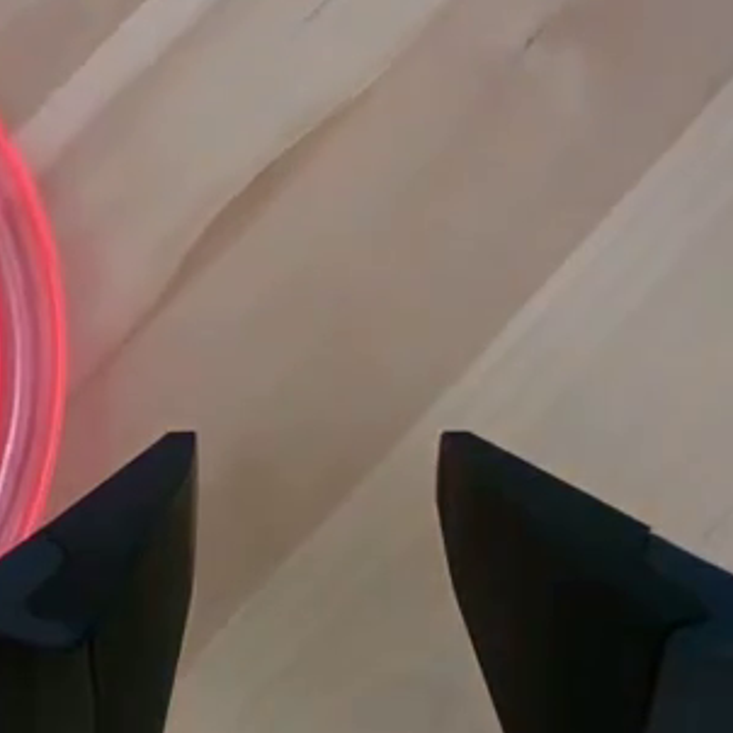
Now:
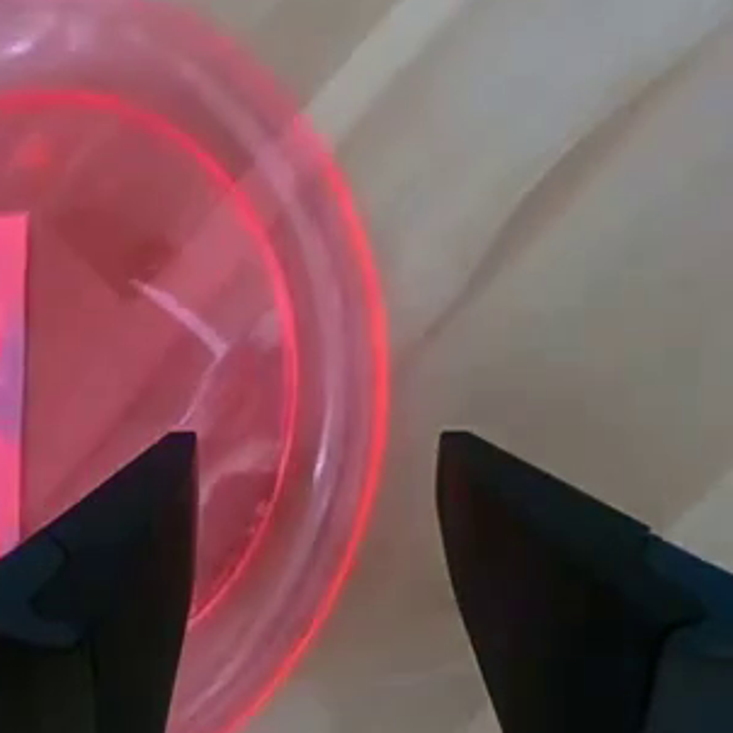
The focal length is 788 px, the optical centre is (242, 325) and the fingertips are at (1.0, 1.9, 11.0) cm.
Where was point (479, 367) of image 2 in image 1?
[171, 374]
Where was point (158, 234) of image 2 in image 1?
out of view
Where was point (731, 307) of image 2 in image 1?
[385, 319]
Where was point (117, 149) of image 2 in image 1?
out of view
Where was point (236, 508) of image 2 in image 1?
out of view
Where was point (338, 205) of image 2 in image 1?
[37, 228]
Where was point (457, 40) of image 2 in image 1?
[165, 72]
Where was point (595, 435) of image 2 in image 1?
[269, 435]
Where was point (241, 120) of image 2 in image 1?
out of view
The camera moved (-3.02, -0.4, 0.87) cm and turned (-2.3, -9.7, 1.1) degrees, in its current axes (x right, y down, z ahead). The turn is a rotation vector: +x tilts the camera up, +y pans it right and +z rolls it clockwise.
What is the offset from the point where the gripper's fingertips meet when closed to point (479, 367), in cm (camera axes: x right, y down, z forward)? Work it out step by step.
Same point in image 1: (171, 374)
Lens distortion: small
Corrected for the turn = (171, 374) rotated by (2.3, 9.7, -1.1) degrees = (305, 342)
Parallax in x = 305 − 479 = -174 px
Pixels from centre = 305 − 242 = 63 px
Depth = (focal length × move right − pixels from centre × move ahead) / parallax = (788 × (-3.02) − 63 × 0.87) / (-174) = (-2379.76 − 54.81) / (-174) = -2434.57 / (-174) = 14.0 cm
Right of the camera = (x − centre x) × depth / focal length = (479 − 242) × 14.0 / 788 = 4.2 cm
Down from the camera = (y − centre y) × depth / focal length = (367 − 325) × 14.0 / 788 = 0.7 cm
Offset = (right, down, depth) − fingertips = (4.2, 0.7, 14.0) − (1.0, 1.9, 11.0) = (3.2, -1.2, 3.0) cm
If I closed now, would that point be between the fingertips? no
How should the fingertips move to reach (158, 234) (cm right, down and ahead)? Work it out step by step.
Same point in image 1: out of view, so can't triangulate
Depth ≈ 15.9 cm
Right of the camera = (x − centre x) × depth / focal length = (158 − 242) × 15.9 / 788 = -1.7 cm
Down from the camera = (y − centre y) × depth / focal length = (234 − 325) × 15.9 / 788 = -1.8 cm
Offset = (right, down, depth) − fingertips = (-1.7, -1.8, 15.9) − (1.0, 1.9, 11.0) = (-2.7, -3.7, 4.9) cm
If I closed now, would that point be between the fingertips? no
